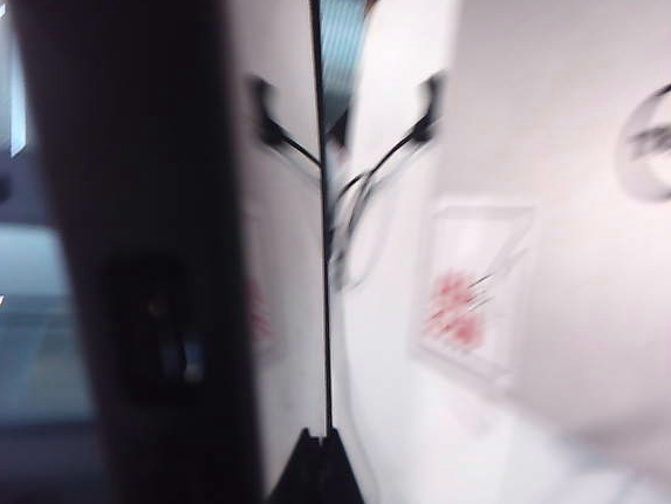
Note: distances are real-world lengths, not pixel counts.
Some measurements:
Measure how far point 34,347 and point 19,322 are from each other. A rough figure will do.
5 inches

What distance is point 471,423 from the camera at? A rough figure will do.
12 inches

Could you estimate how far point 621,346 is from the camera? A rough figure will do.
8 inches

